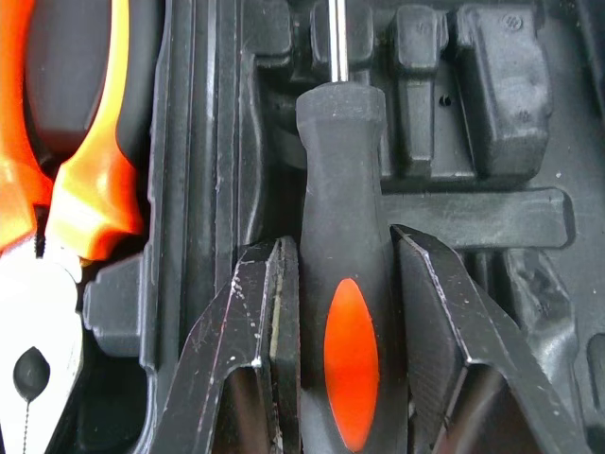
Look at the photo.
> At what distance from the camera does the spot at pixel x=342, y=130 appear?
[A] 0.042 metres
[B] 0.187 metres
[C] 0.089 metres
C
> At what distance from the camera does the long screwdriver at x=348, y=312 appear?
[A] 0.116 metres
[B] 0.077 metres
B
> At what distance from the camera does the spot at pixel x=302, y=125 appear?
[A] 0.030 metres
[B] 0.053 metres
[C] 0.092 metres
C
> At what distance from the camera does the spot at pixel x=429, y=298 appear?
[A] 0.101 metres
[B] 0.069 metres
B
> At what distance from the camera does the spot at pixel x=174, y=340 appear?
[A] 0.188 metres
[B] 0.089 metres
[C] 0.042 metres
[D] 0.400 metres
B
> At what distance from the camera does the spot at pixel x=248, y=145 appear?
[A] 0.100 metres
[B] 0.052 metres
A
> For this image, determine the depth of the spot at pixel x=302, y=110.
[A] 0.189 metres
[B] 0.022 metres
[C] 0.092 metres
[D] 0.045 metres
C
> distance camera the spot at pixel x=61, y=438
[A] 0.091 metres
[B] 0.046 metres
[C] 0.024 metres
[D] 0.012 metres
A
